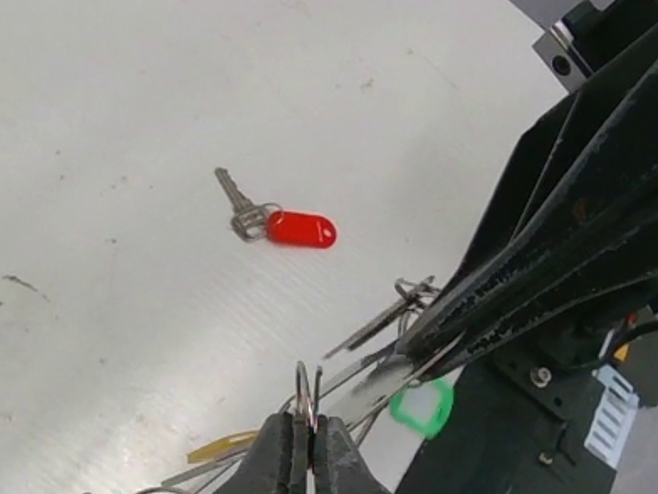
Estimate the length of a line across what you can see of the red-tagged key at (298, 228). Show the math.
Physical size ≈ 4.5 cm
Edge pixels: (265, 225), (335, 233)
Size in the image = √((335 - 265)² + (233 - 225)²) = 70 px
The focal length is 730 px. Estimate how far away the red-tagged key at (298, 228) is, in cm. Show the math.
Distance = focal length × physical size / size in the image = 730 × 4.5 / 70 = 46.9 cm
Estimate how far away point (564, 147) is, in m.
0.171
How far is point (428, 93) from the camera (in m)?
0.546
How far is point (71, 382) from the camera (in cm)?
36.3
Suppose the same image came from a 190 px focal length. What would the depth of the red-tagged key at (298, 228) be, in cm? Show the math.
Distance = focal length × physical size / size in the image = 190 × 4.5 / 70 = 12.2 cm
